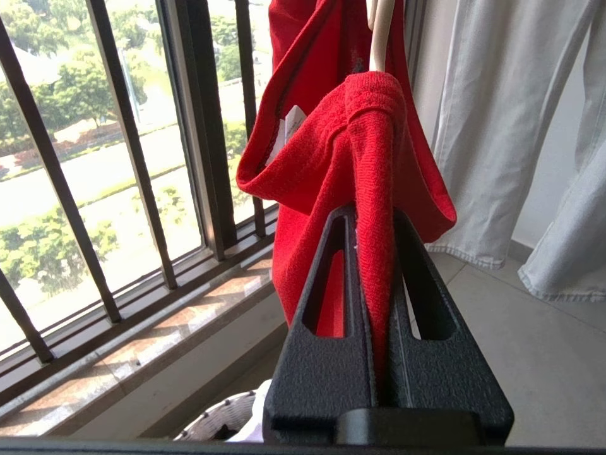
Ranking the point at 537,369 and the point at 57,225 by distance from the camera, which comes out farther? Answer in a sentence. Between the point at 537,369 and the point at 57,225, the greater distance from the camera belongs to the point at 537,369.
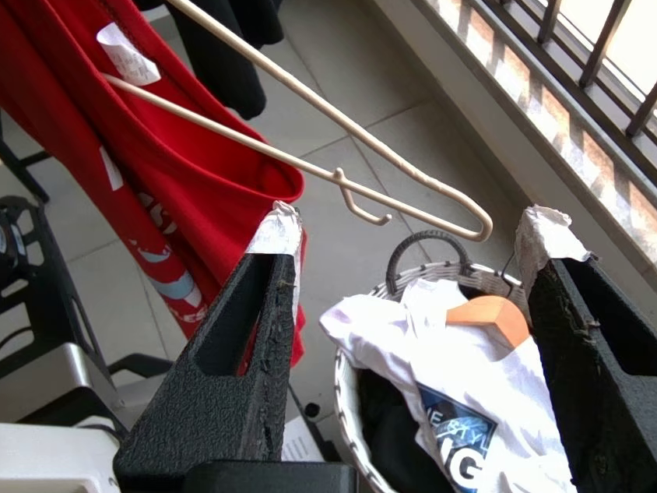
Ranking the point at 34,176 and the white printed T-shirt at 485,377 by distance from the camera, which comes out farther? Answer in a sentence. Between the point at 34,176 and the white printed T-shirt at 485,377, the greater distance from the camera belongs to the point at 34,176.
